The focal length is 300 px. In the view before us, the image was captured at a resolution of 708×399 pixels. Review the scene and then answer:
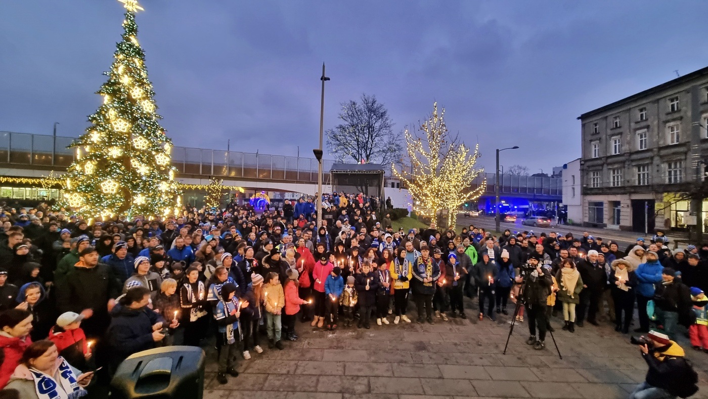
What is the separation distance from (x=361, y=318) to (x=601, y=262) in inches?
237

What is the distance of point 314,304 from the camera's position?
7637mm

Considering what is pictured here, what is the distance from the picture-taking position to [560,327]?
7.04 meters

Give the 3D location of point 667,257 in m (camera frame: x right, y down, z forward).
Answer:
(8.32, 1.55, 7.98)

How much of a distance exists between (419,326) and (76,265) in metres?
6.55

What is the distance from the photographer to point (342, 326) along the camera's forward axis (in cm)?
695

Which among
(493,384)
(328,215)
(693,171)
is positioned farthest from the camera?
(693,171)

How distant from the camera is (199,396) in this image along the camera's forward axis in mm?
2104

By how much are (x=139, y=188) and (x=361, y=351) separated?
13.8 metres

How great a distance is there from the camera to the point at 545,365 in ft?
17.4

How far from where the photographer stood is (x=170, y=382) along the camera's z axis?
79.8 inches

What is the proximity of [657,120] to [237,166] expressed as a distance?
4581 centimetres

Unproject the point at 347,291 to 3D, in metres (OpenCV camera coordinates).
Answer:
(-0.14, 2.10, 6.90)

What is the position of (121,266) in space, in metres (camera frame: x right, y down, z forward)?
(-4.27, 1.22, 5.52)

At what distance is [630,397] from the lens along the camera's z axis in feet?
12.5

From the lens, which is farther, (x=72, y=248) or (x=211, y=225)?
(x=211, y=225)

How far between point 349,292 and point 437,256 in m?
2.36

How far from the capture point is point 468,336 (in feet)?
21.2

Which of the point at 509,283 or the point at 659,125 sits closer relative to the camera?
the point at 509,283

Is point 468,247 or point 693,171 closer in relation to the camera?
point 468,247

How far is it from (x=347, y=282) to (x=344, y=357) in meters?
1.76

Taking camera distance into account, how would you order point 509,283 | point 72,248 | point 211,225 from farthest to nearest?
point 211,225, point 509,283, point 72,248

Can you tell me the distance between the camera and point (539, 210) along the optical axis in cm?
4984
